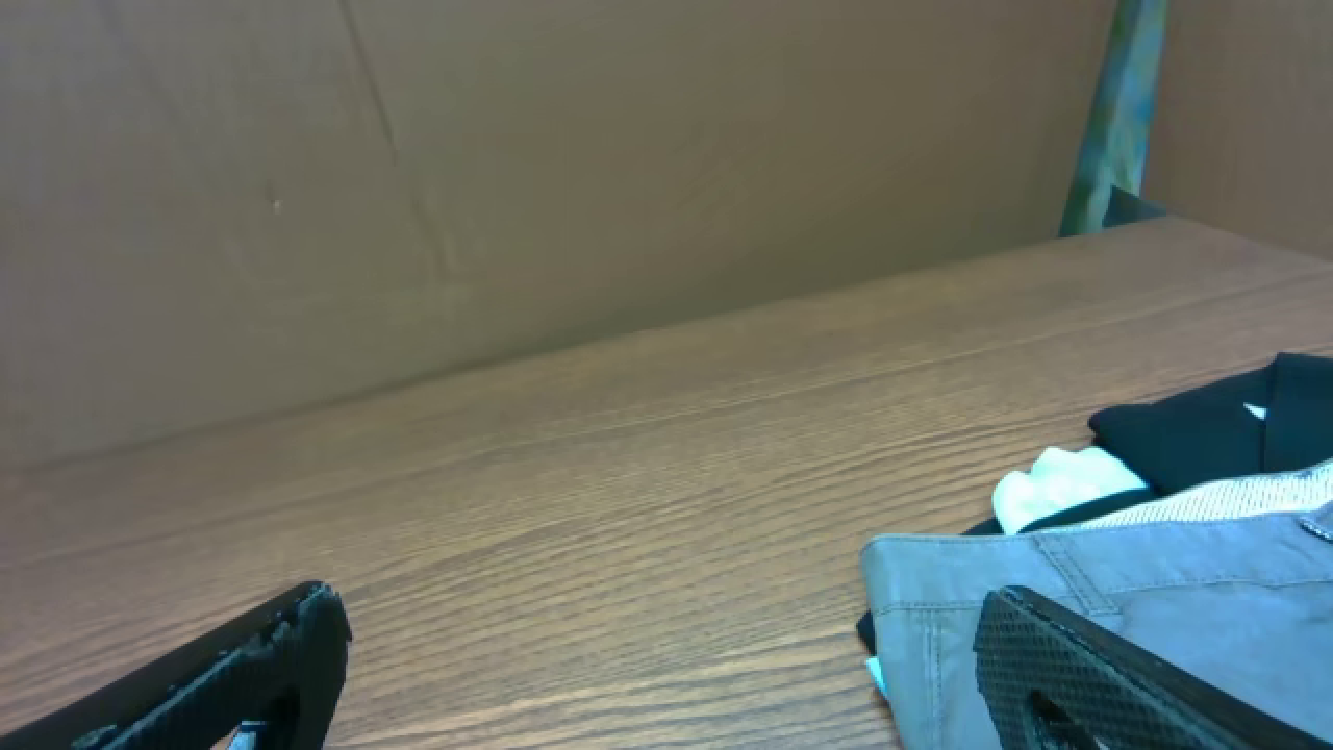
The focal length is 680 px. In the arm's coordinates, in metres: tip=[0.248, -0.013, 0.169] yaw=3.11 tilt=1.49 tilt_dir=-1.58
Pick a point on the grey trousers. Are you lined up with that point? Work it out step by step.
Grey trousers: pixel (1211, 590)
Where the gripper would land if lowered straight down: below the image
Error right in the image ≈ 0.180 m
Error up in the image ≈ 0.117 m
Image right, in the arm's axes = (cos(yaw), sin(yaw)) = (cos(3.11), sin(3.11)) = (-1.000, 0.032)
Image up, in the arm's axes = (-sin(yaw), cos(yaw)) = (-0.032, -1.000)
Move = error right × image right + error up × image up = 0.180 × (-1.000, 0.032) + 0.117 × (-0.032, -1.000) = (-0.184, -0.111) m
Target = tip + move = (0.248, -0.013) + (-0.184, -0.111) = (0.064, -0.124) m
Distance to move = √((-0.184)² + (-0.111)²) = 0.215 m
Lined up (within 0.02 m)? 0.215 ≥ 0.02, so no
